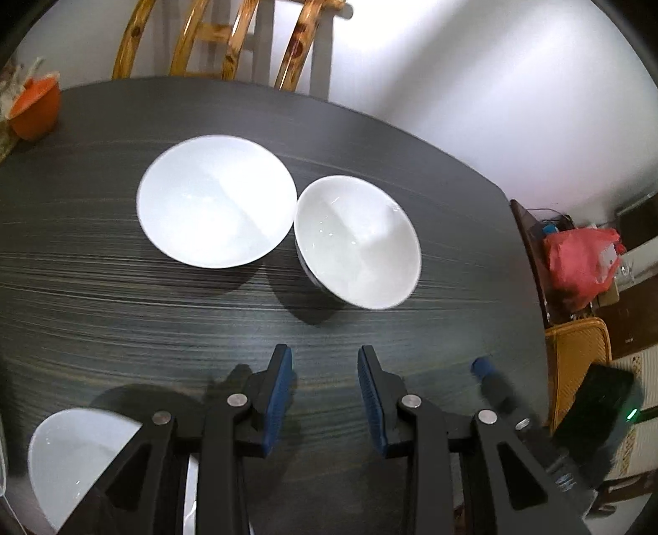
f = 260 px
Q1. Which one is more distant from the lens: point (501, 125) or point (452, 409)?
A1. Point (501, 125) is further.

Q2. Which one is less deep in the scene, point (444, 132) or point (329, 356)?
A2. point (329, 356)

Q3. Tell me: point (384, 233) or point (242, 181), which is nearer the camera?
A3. That's point (242, 181).

